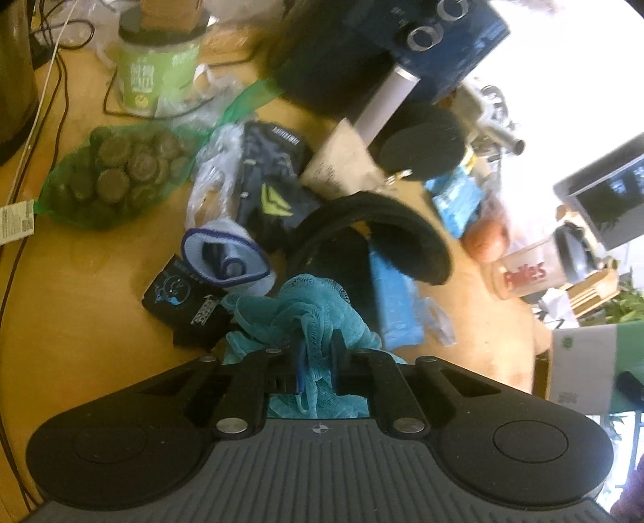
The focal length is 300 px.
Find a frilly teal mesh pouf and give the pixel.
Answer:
(298,314)

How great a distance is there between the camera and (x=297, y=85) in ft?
1.11

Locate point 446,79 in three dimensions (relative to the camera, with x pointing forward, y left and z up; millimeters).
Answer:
(307, -165, 245)

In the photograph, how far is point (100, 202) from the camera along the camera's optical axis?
200mm

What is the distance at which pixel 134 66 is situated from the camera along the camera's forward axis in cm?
20.2

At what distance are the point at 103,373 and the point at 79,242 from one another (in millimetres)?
119

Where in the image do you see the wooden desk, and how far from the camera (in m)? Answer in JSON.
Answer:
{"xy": [100, 314], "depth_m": 0.202}

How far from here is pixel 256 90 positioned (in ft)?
1.02

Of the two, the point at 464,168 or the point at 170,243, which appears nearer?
the point at 170,243

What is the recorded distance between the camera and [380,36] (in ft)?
0.82

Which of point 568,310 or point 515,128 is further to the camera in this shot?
point 568,310

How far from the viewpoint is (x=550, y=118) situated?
0.66 metres

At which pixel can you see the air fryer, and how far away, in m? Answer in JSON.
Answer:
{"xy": [442, 44], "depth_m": 0.248}

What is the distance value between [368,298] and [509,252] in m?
0.29

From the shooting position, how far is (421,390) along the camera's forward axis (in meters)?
0.08

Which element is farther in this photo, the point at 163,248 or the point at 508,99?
the point at 508,99

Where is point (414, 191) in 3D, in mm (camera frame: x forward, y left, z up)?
(433, -146, 117)

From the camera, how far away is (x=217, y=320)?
0.739 feet

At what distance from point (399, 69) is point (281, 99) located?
17.7cm

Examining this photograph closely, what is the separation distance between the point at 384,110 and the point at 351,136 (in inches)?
2.00
